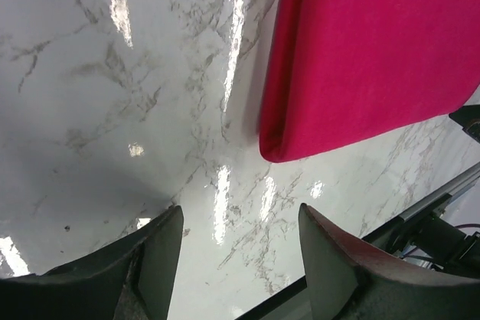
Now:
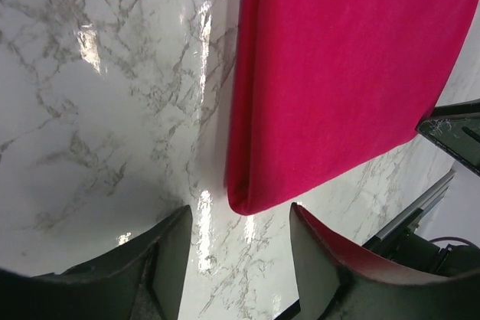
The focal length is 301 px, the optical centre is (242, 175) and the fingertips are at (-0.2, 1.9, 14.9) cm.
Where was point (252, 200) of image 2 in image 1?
[284, 147]
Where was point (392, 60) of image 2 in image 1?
[447, 13]
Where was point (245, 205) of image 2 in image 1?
[277, 153]
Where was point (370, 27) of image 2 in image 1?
out of view
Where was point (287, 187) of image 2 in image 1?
[322, 138]
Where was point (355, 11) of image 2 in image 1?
out of view
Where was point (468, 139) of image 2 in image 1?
out of view
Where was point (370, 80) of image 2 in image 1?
[420, 32]
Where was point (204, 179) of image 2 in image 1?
[236, 120]
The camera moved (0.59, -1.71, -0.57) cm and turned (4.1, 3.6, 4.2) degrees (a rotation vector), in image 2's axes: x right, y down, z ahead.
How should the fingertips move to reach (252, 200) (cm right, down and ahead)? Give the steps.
Match in image 1: (284, 147)
Lens distortion: small
Without the rotation = (284, 147) rotated by (-4.1, -3.6, -4.2) degrees = (263, 166)
Shift in y = 166 - 200 = -34 px
Pixels from centre = 166 - 175 = -9 px
Depth = (focal length · move down - pixels from centre · move ahead) / shift = (301 · (-1.71) - (-9) · (-0.57)) / (-34) = (-514.71 - 5.13) / (-34) = -519.84 / (-34) = 15.3 cm
Right of the camera = (x - centre x) · depth / focal length = (252 - 242) · 15.3 / 301 = 0.5 cm
Down from the camera = (y - centre y) · depth / focal length = (200 - 175) · 15.3 / 301 = 1.3 cm
From the fingertips = (right, down, depth) - fingertips = (0.5, 1.3, 15.3) - (-0.2, 1.9, 14.9) = (0.7, -0.6, 0.4) cm
If I closed now, would that point be between the fingertips? maybe
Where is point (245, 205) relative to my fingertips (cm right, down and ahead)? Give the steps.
Match in image 1: (277, 153)
Lens distortion: small
Without the rotation = (277, 153) rotated by (-4.1, -3.6, -4.2) degrees = (257, 173)
Shift in y = 173 - 205 = -32 px
Pixels from centre = 173 - 175 = -2 px
Depth = (focal length · move down - pixels from centre · move ahead) / shift = (301 · (-1.71) - (-2) · (-0.57)) / (-32) = (-514.71 - 1.14) / (-32) = -515.85 / (-32) = 16.1 cm
Right of the camera = (x - centre x) · depth / focal length = (245 - 242) · 16.1 / 301 = 0.2 cm
Down from the camera = (y - centre y) · depth / focal length = (205 - 175) · 16.1 / 301 = 1.6 cm
From the fingertips = (right, down, depth) - fingertips = (0.2, 1.6, 16.1) - (-0.2, 1.9, 14.9) = (0.4, -0.3, 1.2) cm
If I closed now, would that point be between the fingertips? maybe
